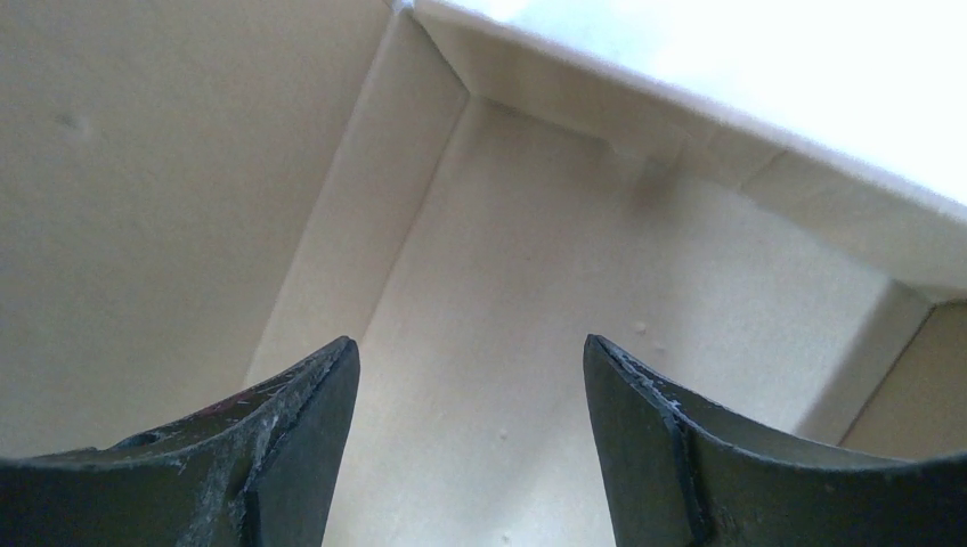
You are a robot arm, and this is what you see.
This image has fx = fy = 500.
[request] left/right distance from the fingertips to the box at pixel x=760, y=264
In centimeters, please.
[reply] 10.0 centimeters right
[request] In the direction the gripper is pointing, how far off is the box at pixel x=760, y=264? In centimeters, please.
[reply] 3.3 centimeters
